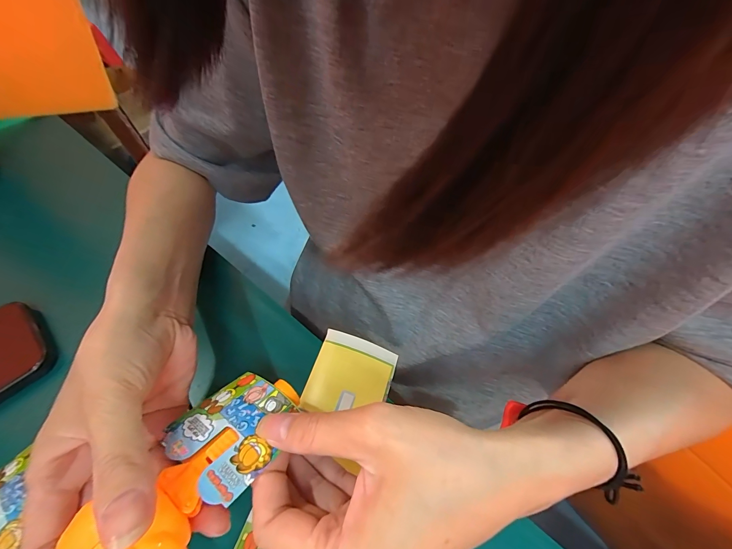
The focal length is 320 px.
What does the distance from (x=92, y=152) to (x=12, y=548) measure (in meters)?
0.496

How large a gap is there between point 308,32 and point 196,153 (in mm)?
162

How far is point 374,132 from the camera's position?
0.229m

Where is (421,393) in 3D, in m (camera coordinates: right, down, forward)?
(0.063, 0.133, 0.360)

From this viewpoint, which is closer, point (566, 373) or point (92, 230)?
point (566, 373)

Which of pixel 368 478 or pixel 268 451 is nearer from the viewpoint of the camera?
pixel 368 478

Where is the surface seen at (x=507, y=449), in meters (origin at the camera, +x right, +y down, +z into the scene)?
(0.061, 0.075, 0.139)

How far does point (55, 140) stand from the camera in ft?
1.434

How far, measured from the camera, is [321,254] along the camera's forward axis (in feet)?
1.376

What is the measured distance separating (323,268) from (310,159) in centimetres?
17.0

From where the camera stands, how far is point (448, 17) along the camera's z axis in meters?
0.169

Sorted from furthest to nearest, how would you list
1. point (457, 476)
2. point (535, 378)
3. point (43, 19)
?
point (43, 19)
point (535, 378)
point (457, 476)

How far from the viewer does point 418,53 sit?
0.640 ft

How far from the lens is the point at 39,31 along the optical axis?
1.276 ft

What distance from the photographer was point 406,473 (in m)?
0.127

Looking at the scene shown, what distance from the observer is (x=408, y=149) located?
0.231 meters

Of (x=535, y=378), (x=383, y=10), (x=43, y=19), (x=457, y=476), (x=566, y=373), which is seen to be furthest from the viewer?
(x=43, y=19)

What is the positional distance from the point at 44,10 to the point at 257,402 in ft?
1.785

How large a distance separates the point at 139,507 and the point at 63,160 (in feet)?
1.713

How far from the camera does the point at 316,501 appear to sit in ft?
0.544

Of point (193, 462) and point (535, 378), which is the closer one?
point (193, 462)

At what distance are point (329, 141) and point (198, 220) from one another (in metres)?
0.146

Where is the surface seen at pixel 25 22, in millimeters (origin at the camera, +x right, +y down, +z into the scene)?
(-394, -290, 371)
